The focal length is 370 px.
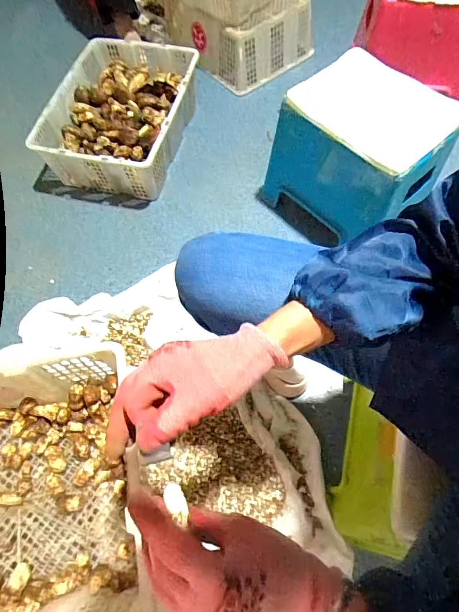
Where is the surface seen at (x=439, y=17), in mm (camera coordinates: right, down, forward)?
(539, -740, 937)

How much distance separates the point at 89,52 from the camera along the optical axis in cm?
108.2

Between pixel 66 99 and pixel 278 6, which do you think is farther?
pixel 278 6

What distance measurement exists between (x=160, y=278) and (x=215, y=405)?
670 mm

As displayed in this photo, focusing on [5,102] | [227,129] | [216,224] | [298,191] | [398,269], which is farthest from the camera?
[5,102]

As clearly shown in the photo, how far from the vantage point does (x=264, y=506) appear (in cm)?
70.8

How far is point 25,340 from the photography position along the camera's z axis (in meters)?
0.856

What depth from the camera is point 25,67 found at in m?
1.228

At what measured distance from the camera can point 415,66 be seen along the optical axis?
3.314 ft

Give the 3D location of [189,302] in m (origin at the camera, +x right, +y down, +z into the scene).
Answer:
(-0.046, -0.004, 0.419)

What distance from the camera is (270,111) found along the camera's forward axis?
1156 mm

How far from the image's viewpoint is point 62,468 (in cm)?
59.7

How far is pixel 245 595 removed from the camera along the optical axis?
0.771 ft

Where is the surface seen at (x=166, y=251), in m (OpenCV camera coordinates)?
(-0.167, -0.143, 0.961)

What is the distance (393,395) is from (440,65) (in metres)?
1.070

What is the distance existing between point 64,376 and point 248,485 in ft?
1.351

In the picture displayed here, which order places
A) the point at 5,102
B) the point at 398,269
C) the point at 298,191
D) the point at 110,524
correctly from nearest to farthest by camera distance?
the point at 398,269
the point at 110,524
the point at 298,191
the point at 5,102

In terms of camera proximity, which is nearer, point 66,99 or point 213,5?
point 66,99

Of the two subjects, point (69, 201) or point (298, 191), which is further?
point (69, 201)

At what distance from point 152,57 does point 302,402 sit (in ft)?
3.435

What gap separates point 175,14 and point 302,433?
4.345ft

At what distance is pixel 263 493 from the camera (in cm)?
71.7

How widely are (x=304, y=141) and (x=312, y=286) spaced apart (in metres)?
0.608
